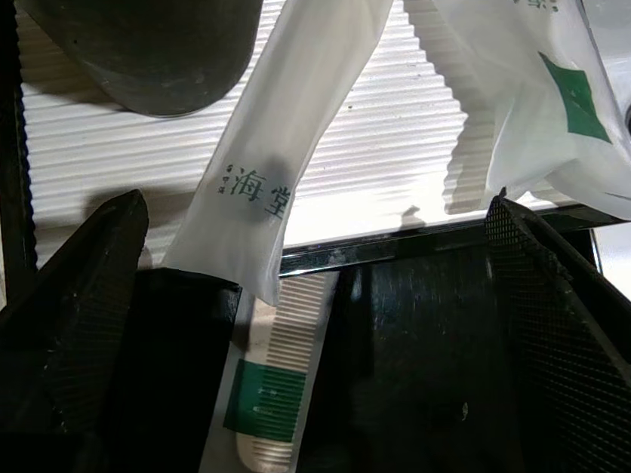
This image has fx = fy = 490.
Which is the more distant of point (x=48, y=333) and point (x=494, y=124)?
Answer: Point (x=494, y=124).
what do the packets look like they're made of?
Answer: they look like they're made of thin, cloudy, see-through plastic.
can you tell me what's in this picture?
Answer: a few frosted packets with green markings lie on and beside a white ribbed surface with a black edge, with dark textured gripper fingers at the sides and a dark rounded object at the top.
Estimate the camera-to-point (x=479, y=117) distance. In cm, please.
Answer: 17.7 centimetres.
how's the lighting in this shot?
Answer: it's uneven, with a bright glare on the white ribbed surface and deep shadow in the lower part.
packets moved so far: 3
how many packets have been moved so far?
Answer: 3 packets have been moved so far.
